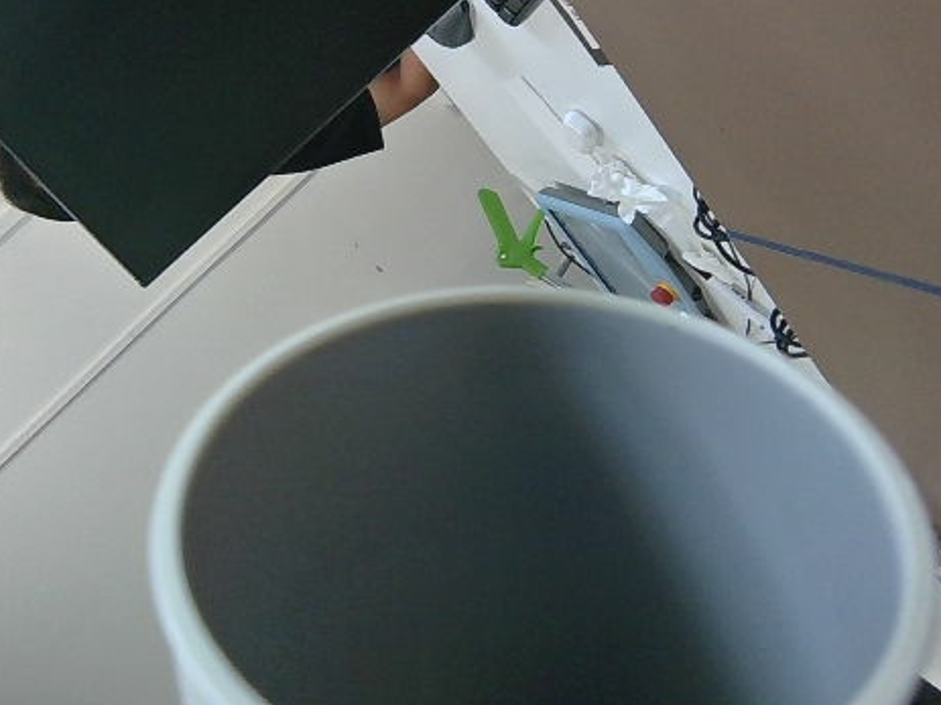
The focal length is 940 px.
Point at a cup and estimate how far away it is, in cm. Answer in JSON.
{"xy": [472, 498], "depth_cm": 15.6}
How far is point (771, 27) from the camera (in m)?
0.523
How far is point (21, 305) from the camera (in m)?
2.397
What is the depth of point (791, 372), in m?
0.125
